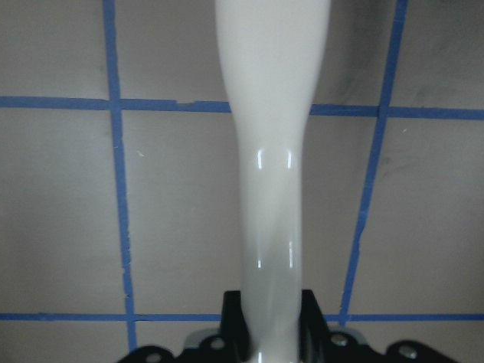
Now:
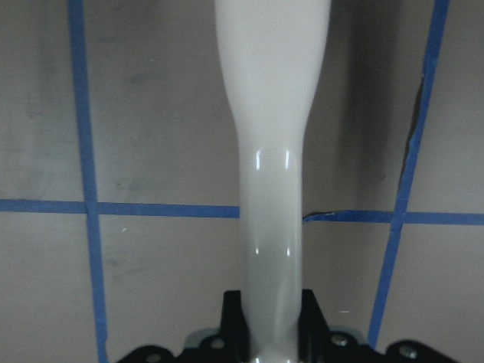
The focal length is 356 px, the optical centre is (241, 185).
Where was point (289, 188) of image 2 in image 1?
moved
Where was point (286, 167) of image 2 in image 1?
moved
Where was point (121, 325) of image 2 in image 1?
[383, 217]
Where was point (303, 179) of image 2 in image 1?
out of view
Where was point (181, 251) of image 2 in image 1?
[447, 150]
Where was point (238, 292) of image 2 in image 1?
on the gripper
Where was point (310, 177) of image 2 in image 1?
out of view
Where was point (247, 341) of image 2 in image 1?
moved
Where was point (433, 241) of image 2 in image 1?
out of view
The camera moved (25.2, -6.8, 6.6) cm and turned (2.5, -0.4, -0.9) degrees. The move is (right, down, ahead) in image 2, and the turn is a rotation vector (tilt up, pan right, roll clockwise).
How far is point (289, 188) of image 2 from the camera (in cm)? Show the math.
Match in image 1: it moved, so can't triangulate
Depth ≈ 13.0 cm
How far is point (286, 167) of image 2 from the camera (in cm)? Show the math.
Match in image 1: it moved, so can't triangulate
Depth ≈ 13.0 cm
